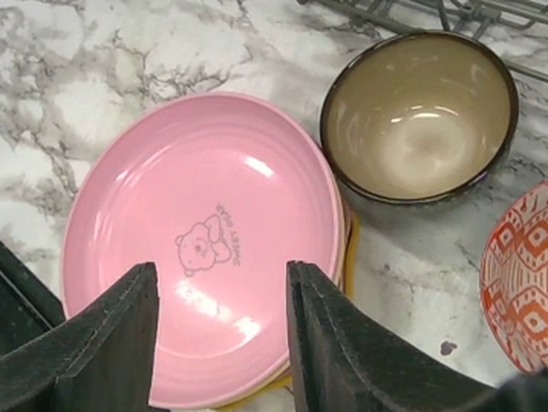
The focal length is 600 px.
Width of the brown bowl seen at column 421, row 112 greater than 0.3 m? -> No
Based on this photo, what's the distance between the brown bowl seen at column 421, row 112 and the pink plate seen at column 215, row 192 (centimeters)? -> Roughly 14.5 cm
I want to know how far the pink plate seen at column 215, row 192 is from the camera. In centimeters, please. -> Roughly 39.9 cm
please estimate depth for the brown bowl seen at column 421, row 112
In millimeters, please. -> Roughly 393 mm
